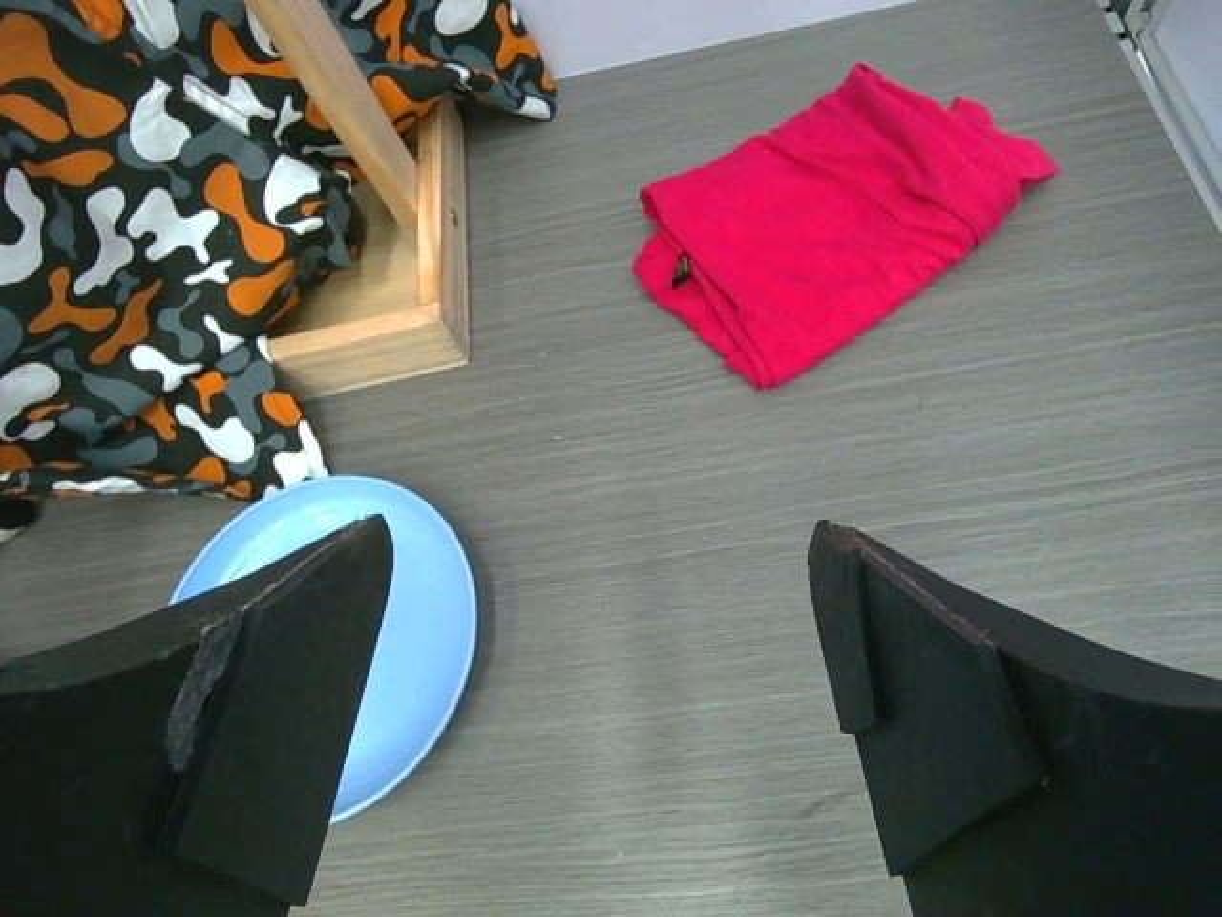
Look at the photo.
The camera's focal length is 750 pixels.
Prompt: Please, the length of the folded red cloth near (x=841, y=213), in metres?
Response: 0.239 m

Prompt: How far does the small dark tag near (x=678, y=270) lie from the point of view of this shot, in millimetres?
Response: 483 mm

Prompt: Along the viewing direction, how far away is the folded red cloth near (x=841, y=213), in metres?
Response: 0.474 m

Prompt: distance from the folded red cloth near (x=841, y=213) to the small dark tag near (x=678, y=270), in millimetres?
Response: 109 mm

